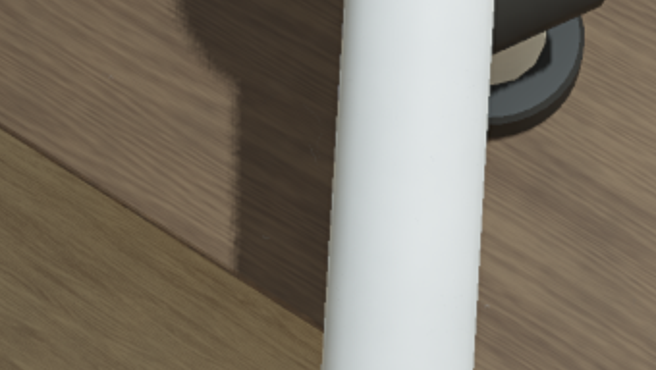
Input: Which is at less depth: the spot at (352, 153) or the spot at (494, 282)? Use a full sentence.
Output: Weighing the spot at (352, 153) against the spot at (494, 282) for camera distance, the nearer is the spot at (352, 153).
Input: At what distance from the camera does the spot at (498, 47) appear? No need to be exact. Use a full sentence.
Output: The spot at (498, 47) lies at roughly 689 mm from the camera.
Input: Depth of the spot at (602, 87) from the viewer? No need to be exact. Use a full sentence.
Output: The spot at (602, 87) has a depth from the camera of 807 mm.
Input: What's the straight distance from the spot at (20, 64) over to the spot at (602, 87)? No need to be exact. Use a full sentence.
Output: The distance separating the spot at (20, 64) and the spot at (602, 87) is roughly 436 mm.
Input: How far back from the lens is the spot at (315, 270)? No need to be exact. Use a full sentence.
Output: The camera sees the spot at (315, 270) at a depth of 794 mm.
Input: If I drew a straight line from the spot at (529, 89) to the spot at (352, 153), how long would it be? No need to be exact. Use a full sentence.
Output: The spot at (352, 153) lies at a distance from the spot at (529, 89) of about 242 mm.
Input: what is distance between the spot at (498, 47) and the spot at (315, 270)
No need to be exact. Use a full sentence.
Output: Between the spot at (498, 47) and the spot at (315, 270), the distance is 214 mm.
